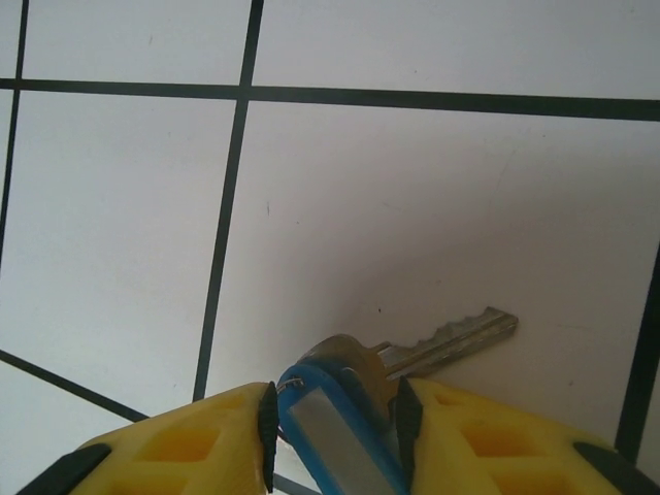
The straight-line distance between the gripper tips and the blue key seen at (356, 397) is 7mm.
